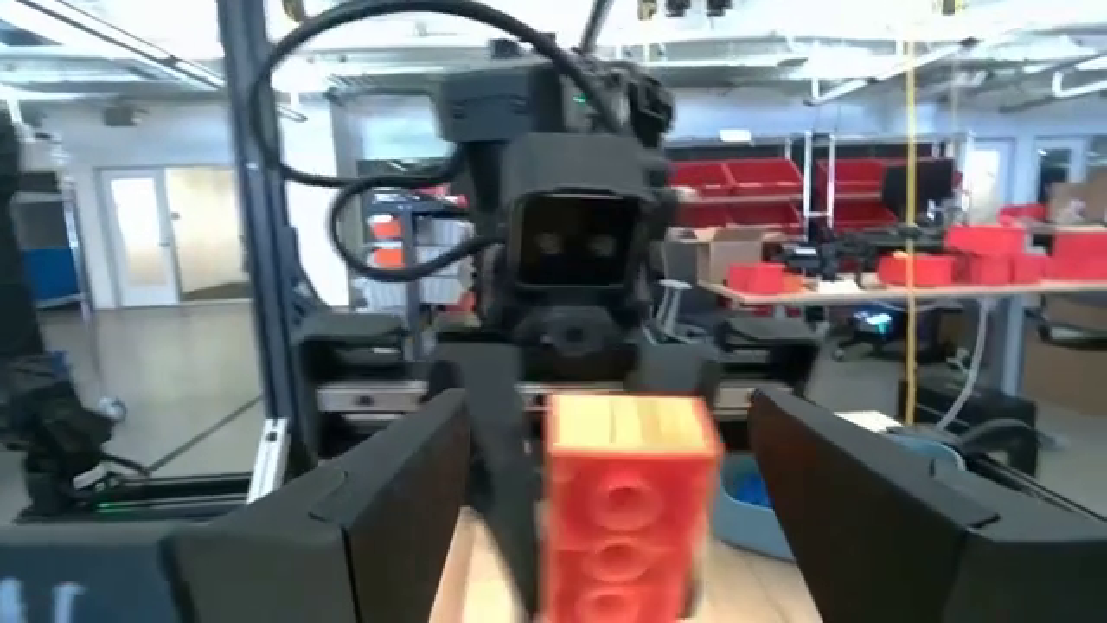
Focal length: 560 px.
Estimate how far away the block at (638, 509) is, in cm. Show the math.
Physical size ≈ 3.1 cm
Endpoints: (546, 506), (708, 512)
Size in the image = √((708 − 546)² + (512 − 506)²) = 162 px
Depth = focal length × physical size / size in the image = 560 × 3.1 / 162 = 10.7 cm
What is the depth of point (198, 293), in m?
4.51
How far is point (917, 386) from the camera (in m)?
2.87
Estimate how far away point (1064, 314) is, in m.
2.90
